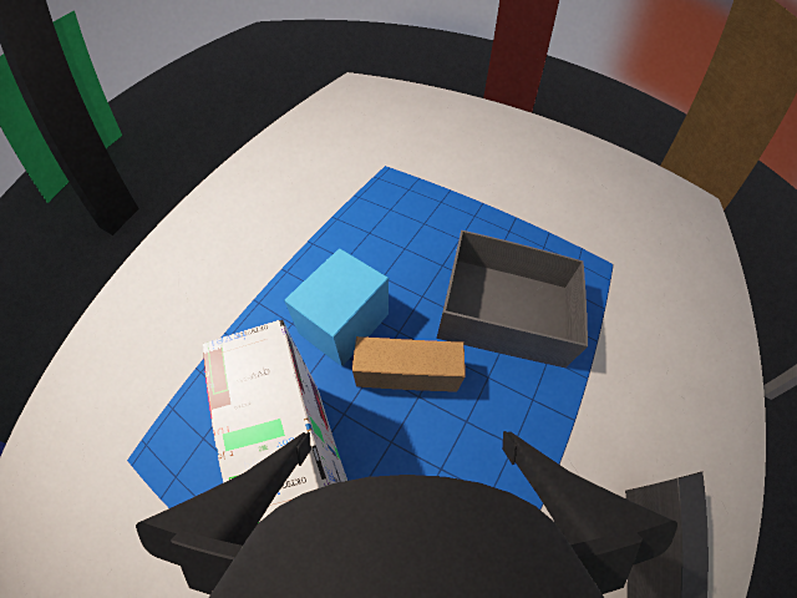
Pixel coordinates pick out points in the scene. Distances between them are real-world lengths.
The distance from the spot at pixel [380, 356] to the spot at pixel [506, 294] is 15.7 cm.
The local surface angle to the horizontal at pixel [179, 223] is 0 degrees.
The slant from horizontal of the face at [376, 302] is 90 degrees.
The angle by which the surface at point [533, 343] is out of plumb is 0 degrees.
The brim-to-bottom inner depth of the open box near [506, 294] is 4.5 cm.
